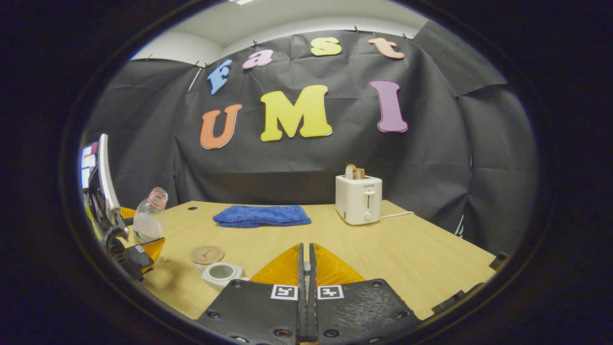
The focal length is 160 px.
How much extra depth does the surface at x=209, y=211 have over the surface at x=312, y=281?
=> ~54.2cm.
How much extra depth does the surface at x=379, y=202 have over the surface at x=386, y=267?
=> ~21.4cm.
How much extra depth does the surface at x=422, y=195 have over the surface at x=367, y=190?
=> ~13.2cm.
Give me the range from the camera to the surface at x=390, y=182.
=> ~63.4cm.
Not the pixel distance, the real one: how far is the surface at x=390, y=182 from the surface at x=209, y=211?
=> ~86.3cm.
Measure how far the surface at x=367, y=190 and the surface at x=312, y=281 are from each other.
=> ~39.0cm.
